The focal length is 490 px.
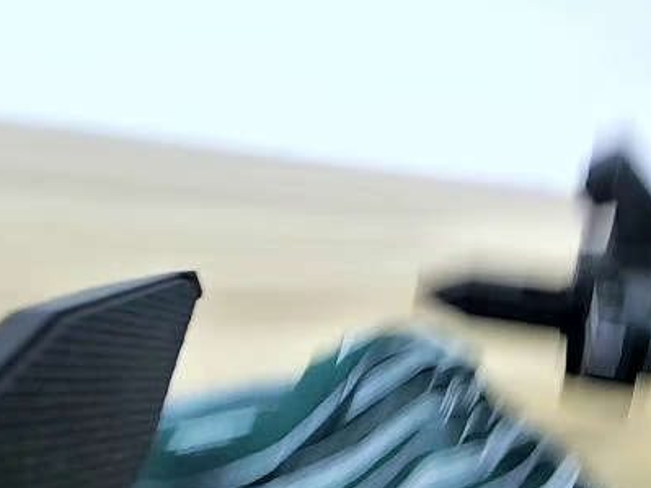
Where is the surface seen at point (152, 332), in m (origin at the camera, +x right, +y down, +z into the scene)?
(-0.027, 0.014, 0.084)

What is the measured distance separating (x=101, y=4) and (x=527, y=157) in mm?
653

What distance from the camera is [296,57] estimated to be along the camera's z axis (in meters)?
0.687

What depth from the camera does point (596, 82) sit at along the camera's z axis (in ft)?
2.643

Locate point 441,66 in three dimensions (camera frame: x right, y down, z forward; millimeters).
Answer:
(176, -269, 743)

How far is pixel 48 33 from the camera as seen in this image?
1.974ft

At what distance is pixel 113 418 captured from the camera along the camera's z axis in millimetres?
74

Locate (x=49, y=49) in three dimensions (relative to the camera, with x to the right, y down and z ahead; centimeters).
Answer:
(-30.1, -21.4, 60.9)

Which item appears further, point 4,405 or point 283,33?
point 283,33

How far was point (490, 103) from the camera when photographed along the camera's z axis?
786 millimetres

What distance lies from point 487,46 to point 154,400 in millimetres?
787

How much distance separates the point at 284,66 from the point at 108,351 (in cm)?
66.5

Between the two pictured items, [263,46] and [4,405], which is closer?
[4,405]

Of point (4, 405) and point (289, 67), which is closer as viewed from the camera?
point (4, 405)

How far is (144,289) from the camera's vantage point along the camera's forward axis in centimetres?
8.3

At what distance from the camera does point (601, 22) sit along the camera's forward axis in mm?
764

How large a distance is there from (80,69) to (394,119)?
1.329ft

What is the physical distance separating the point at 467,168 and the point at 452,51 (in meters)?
0.188

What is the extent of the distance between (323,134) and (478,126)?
0.858ft

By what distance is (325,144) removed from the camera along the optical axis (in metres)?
0.745

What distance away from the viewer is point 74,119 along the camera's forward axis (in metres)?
0.646
